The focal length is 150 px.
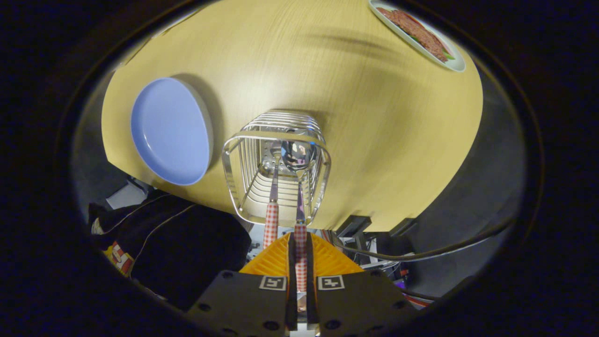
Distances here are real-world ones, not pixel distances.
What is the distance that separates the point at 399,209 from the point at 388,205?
1.88 inches

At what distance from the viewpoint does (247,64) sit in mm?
130

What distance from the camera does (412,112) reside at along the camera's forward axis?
0.532ft

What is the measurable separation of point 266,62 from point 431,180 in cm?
37.6

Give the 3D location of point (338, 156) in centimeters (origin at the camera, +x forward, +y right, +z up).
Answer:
(21.5, 5.0, 3.1)

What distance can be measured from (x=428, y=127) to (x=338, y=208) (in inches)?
9.37

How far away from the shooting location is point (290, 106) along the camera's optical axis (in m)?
0.17

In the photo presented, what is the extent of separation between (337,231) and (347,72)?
34.7 cm

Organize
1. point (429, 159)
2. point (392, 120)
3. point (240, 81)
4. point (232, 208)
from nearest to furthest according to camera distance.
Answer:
point (240, 81)
point (392, 120)
point (429, 159)
point (232, 208)

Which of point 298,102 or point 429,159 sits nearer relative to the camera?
point 298,102

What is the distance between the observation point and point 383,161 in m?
0.22

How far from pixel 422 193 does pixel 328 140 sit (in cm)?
26.3

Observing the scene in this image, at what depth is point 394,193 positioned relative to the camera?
264 millimetres

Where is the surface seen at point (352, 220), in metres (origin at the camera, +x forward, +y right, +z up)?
(0.293, 0.103, -0.109)

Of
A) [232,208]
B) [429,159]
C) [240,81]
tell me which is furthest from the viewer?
[232,208]

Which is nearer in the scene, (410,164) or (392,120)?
(392,120)

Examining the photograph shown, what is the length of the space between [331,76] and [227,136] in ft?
0.55

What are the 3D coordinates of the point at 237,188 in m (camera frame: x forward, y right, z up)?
(0.256, -0.118, -0.028)

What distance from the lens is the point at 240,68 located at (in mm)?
132

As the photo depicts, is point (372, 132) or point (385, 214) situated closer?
point (372, 132)

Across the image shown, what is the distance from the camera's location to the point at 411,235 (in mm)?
653

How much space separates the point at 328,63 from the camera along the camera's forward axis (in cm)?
13.4

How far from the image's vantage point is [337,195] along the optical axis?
265mm
